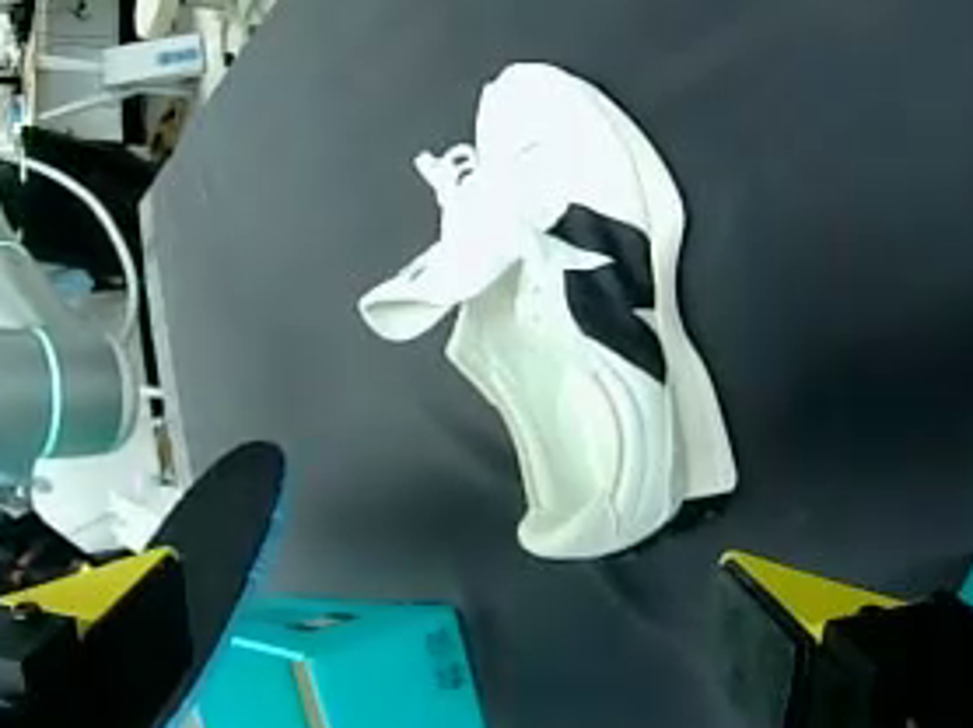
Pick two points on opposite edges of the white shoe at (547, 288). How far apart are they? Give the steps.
Physical span ≈ 23.7 cm
Endpoints: (451, 151), (692, 495)
Span in the image = √((692 − 451)² + (495 − 151)²) = 420 px
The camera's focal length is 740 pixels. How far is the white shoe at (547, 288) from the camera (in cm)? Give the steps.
Distance from the camera = focal length × physical span / span in the image = 740 × 23.7 / 420 = 41.8 cm
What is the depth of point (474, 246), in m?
0.36
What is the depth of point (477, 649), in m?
0.55
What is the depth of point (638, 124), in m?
0.43
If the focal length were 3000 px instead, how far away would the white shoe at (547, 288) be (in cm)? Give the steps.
Distance from the camera = focal length × physical span / span in the image = 3000 × 23.7 / 420 = 169.3 cm
